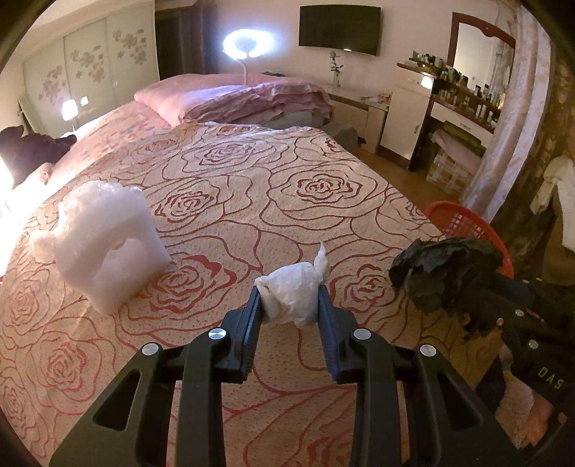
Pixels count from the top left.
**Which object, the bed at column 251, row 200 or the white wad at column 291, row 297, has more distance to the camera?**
The bed is further.

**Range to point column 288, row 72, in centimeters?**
210.1 cm or so.

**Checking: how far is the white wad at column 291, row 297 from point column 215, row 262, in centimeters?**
Best guess: 9.1 cm.

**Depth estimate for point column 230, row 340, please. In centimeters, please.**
Around 7.7 cm.

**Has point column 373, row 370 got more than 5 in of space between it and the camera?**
Nope.

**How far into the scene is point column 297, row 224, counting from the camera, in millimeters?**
Roughly 205 mm from the viewpoint.

